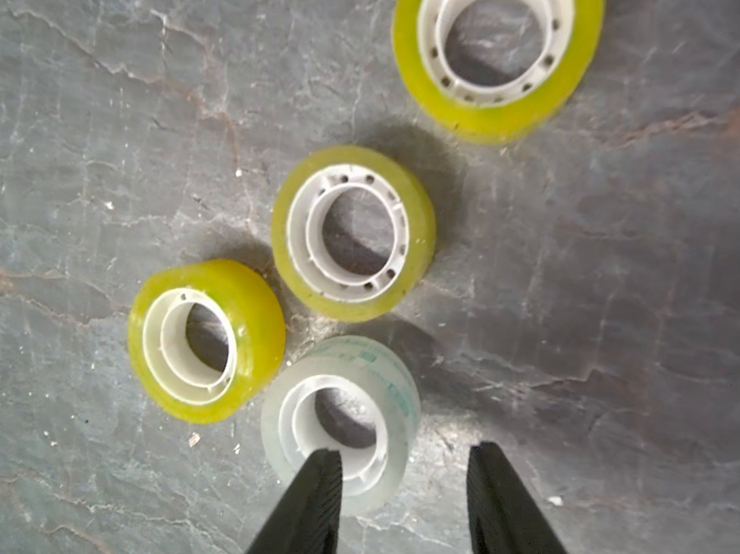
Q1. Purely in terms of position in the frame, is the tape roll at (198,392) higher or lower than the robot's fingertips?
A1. In the frame, the tape roll at (198,392) appears higher than the robot's fingertips.

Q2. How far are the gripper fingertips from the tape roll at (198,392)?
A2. The fingertips are 8 cm from the tape roll at (198,392).

